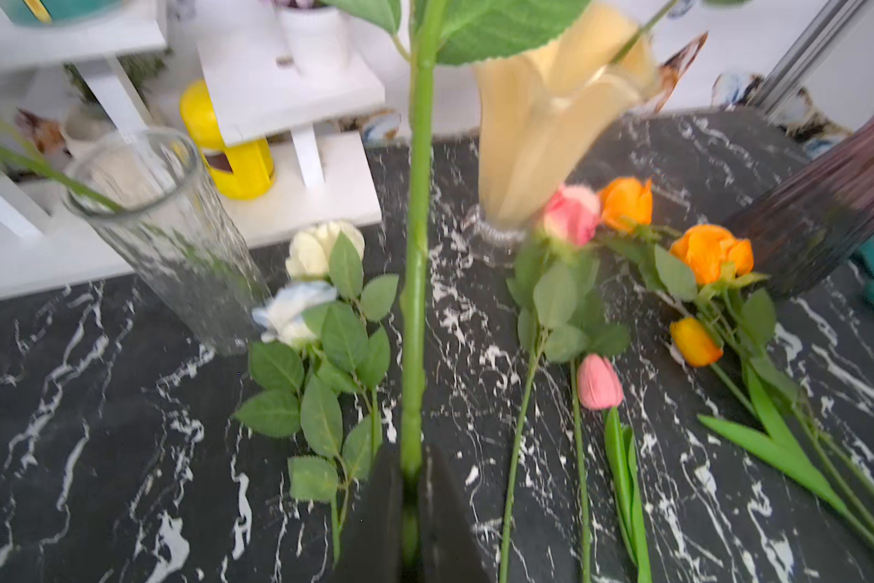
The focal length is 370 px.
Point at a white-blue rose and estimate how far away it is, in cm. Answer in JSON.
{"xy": [282, 321], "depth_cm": 33.5}
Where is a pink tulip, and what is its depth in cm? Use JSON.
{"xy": [599, 383], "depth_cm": 32.8}
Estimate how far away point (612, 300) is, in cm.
41.4
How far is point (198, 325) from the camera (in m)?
0.32
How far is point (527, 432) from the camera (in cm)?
33.6
